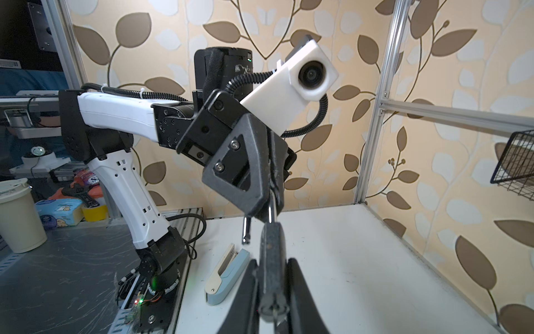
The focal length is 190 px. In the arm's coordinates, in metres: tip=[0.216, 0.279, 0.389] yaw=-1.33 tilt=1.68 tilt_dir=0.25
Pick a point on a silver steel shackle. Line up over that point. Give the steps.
Silver steel shackle: at (245, 228)
Going straight down, the gripper lands: below the picture
Error right in the picture ≈ -0.016 m
Error up in the picture ≈ 0.019 m
Picture right, in the arm's axes = (cos(yaw), sin(yaw)) = (cos(-1.33), sin(-1.33)) = (0.238, -0.971)
Picture up, in the arm's axes = (-sin(yaw), cos(yaw)) = (0.971, 0.238)
Move = error right × picture right + error up × picture up = -0.016 × (0.238, -0.971) + 0.019 × (0.971, 0.238) = (0.015, 0.020) m
Target = tip + move = (0.216, 0.279) + (0.015, 0.020) = (0.231, 0.299) m
Length of the move = √(0.015² + 0.020²) = 0.025 m
Lined up before the move (within 0.02 m)? 0.025 ≥ 0.02, so no
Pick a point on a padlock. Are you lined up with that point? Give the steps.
Padlock: at (270, 215)
Going straight down, the gripper lands: below the picture
Error right in the picture ≈ -0.002 m
Error up in the picture ≈ 0.012 m
Picture right, in the arm's axes = (cos(yaw), sin(yaw)) = (cos(-1.33), sin(-1.33)) = (0.238, -0.971)
Picture up, in the arm's axes = (-sin(yaw), cos(yaw)) = (0.971, 0.238)
Move = error right × picture right + error up × picture up = -0.002 × (0.238, -0.971) + 0.012 × (0.971, 0.238) = (0.011, 0.005) m
Target = tip + move = (0.216, 0.279) + (0.011, 0.005) = (0.227, 0.284) m
Length of the move = √(0.011² + 0.005²) = 0.012 m
Lined up (within 0.02 m)? 0.012 < 0.02, so yes
